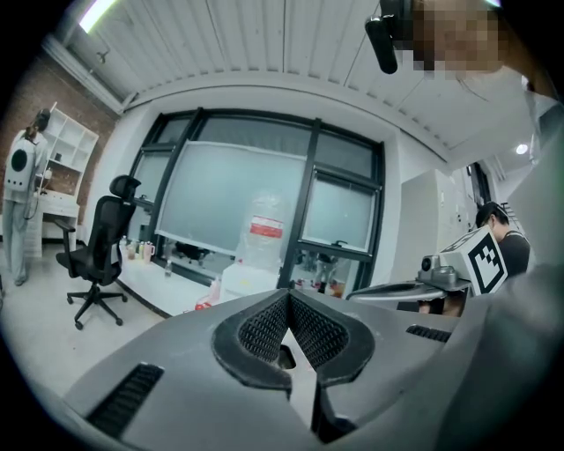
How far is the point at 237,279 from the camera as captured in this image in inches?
25.76

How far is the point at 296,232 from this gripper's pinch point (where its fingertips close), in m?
1.141

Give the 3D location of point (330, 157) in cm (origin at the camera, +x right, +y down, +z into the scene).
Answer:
(54.2, -79.6, 143.7)

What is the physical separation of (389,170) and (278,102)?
1494 mm

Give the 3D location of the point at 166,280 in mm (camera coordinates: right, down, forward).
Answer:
(-1146, 545, 974)

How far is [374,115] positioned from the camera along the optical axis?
109.0 cm

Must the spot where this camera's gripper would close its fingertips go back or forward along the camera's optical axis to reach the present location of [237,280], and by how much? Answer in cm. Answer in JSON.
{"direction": "forward", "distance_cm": 54.4}

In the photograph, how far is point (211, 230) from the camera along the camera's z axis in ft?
4.340

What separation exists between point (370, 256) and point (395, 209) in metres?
0.553

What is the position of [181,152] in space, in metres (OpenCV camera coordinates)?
(-1.336, -0.928, 1.350)

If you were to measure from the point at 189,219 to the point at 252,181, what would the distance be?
846 mm

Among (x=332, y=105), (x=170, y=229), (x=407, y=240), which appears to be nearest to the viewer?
(x=407, y=240)

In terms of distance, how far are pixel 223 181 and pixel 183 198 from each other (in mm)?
538

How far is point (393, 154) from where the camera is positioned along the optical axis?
3.798ft

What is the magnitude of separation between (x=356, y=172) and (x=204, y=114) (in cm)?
223.9

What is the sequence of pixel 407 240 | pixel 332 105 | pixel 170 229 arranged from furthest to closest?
1. pixel 170 229
2. pixel 332 105
3. pixel 407 240

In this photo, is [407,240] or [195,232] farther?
[195,232]

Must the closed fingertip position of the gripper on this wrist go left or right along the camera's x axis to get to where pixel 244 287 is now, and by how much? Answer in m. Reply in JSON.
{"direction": "left", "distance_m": 0.223}

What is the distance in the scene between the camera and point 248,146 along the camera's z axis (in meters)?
1.392

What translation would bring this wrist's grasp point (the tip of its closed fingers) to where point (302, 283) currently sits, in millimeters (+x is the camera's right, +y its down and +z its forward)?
(206, 667, 1425)

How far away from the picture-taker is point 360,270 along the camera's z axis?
1.384 metres

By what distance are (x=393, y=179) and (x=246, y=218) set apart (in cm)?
150.5

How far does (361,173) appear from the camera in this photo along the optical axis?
1445 millimetres

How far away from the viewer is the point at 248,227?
0.717m

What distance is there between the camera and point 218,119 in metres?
1.454

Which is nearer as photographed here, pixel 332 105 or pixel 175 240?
pixel 332 105

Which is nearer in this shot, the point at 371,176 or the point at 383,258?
the point at 383,258
